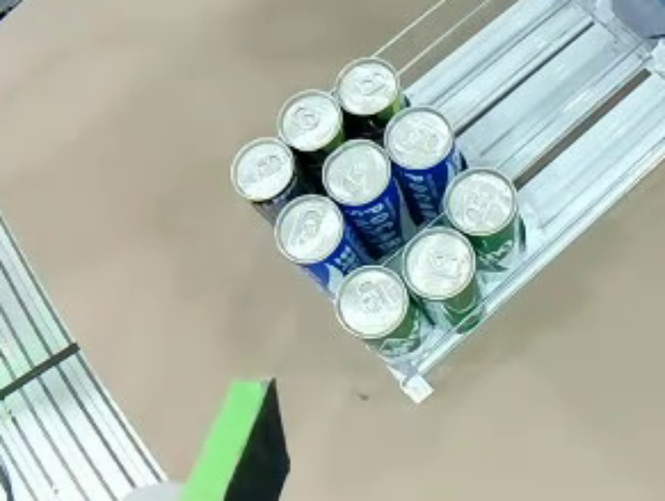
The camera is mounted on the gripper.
Estimate depth: the cans @ 371,213. Answer: 60.2 centimetres
Checking: how far is the dispenser @ 561,74 from my camera right now? Answer: 72.7 centimetres
Calculate the distance from the cans @ 371,213 to the dispenser @ 561,74. Answer: 25.9 centimetres
